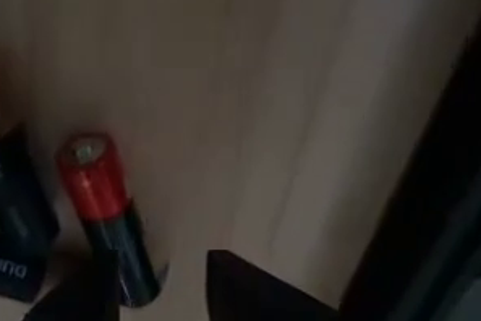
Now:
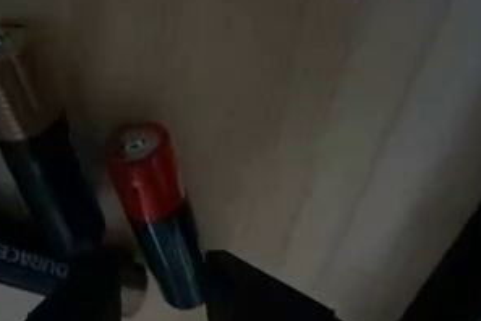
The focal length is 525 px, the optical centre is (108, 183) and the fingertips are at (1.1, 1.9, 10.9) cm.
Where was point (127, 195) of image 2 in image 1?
[78, 197]
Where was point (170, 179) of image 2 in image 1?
[117, 181]
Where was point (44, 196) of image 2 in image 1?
[4, 197]
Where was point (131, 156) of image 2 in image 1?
[82, 161]
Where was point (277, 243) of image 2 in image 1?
[217, 239]
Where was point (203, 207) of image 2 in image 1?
[147, 207]
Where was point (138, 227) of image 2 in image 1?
[89, 227]
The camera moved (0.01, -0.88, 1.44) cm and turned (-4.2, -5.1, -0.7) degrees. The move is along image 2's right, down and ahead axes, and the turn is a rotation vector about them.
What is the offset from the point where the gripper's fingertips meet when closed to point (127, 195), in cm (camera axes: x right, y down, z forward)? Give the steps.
Same point in image 1: (78, 197)
Lens distortion: small
Without the rotation = (78, 197) rotated by (4.2, 5.1, 0.7) degrees = (125, 158)
Shift in y = 158 - 195 = -37 px
Pixels from centre = 158 - 183 = -25 px
Depth = (focal length · move down - pixels from centre · move ahead) / shift = (525 · (-0.88) - (-25) · 1.44) / (-37) = (-462 - (-36)) / (-37) = -426 / (-37) = 11.5 cm
Right of the camera = (x - centre x) · depth / focal length = (127 - 108) · 11.5 / 525 = 0.4 cm
Down from the camera = (y - centre y) · depth / focal length = (195 - 183) · 11.5 / 525 = 0.3 cm
From the fingertips = (right, down, depth) - fingertips = (0.4, 0.3, 11.5) - (1.1, 1.9, 10.9) = (-0.7, -1.6, 0.6) cm
Between the fingers? maybe
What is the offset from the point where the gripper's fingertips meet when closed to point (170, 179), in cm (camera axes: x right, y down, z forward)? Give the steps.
Same point in image 1: (117, 181)
Lens distortion: small
Without the rotation = (117, 181) rotated by (4.2, 5.1, 0.7) degrees = (164, 143)
Shift in y = 143 - 179 = -36 px
Pixels from centre = 143 - 183 = -40 px
Depth = (focal length · move down - pixels from centre · move ahead) / shift = (525 · (-0.88) - (-40) · 1.44) / (-36) = (-462 - (-57.6)) / (-36) = -404.4 / (-36) = 11.2 cm
Right of the camera = (x - centre x) · depth / focal length = (170 - 108) · 11.2 / 525 = 1.3 cm
Down from the camera = (y - centre y) · depth / focal length = (179 - 183) · 11.2 / 525 = -0.1 cm
From the fingertips = (right, down, depth) - fingertips = (1.3, -0.1, 11.2) - (1.1, 1.9, 10.9) = (0.2, -2.0, 0.3) cm
Between the fingers? maybe
